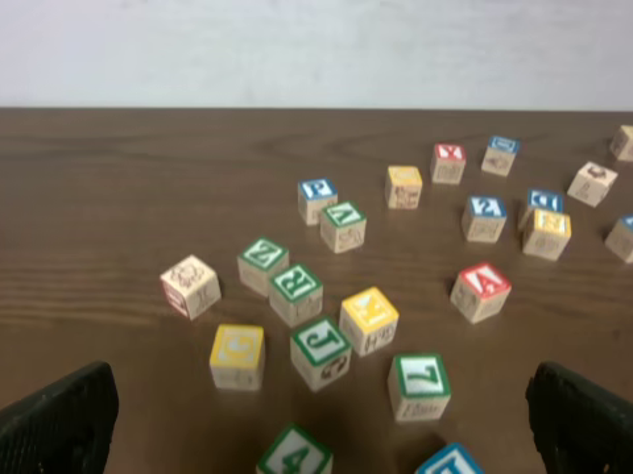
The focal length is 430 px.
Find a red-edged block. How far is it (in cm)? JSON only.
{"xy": [482, 289], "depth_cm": 31.5}
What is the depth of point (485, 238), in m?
0.39
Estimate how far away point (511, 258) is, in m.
0.38
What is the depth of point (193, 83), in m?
0.56
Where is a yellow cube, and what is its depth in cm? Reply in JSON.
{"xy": [367, 314], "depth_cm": 29.5}
